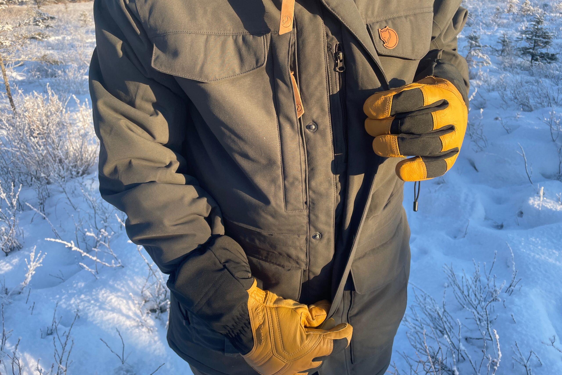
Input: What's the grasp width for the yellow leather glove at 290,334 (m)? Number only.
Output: 0.102
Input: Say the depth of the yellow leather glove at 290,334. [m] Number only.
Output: 0.554
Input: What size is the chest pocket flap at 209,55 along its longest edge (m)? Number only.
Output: 0.140
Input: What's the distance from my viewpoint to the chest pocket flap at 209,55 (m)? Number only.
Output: 0.496
